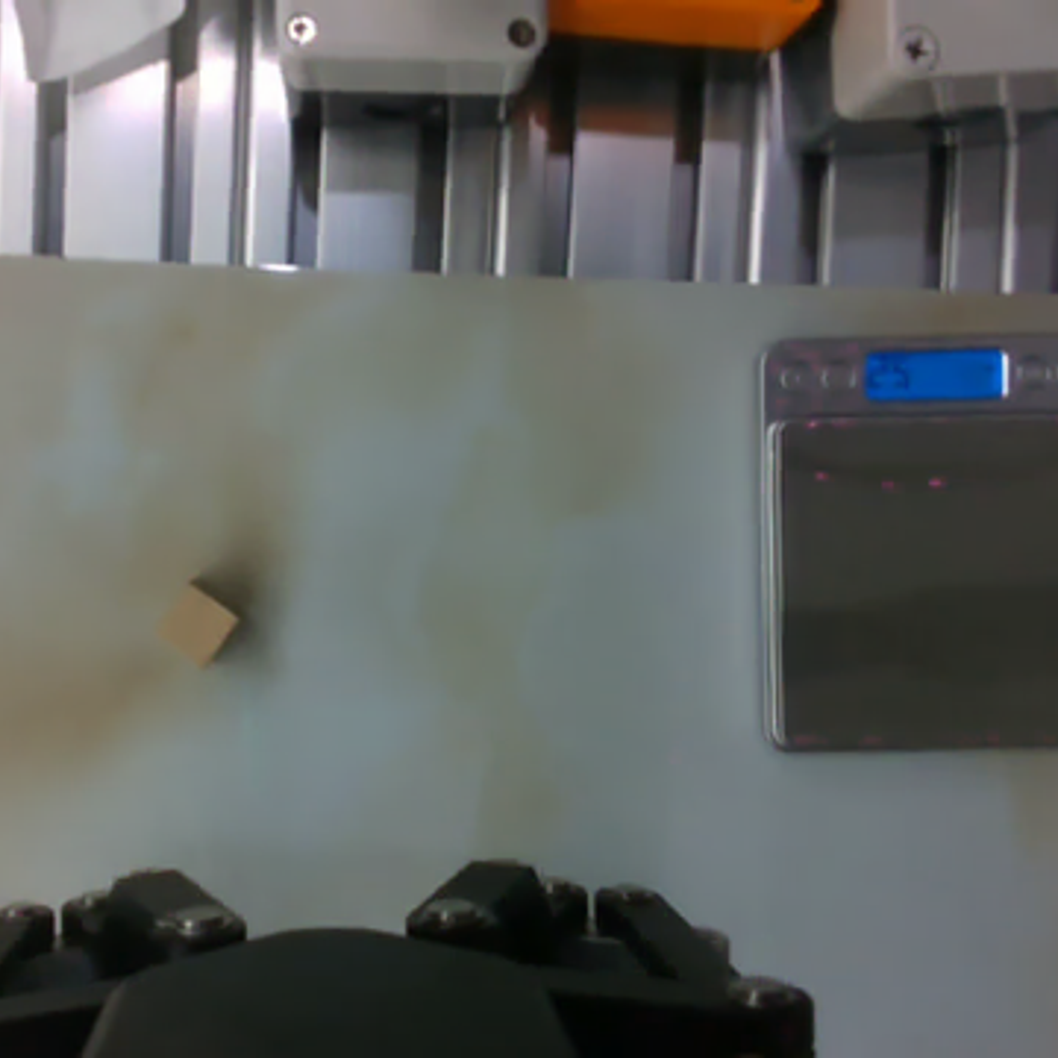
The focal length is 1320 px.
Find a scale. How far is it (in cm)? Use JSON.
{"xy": [944, 451], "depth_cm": 39.8}
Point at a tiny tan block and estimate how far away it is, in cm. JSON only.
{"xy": [201, 621], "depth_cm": 40.2}
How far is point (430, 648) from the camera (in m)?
0.411
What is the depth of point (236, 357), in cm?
40.9
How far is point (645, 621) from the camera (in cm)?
41.1
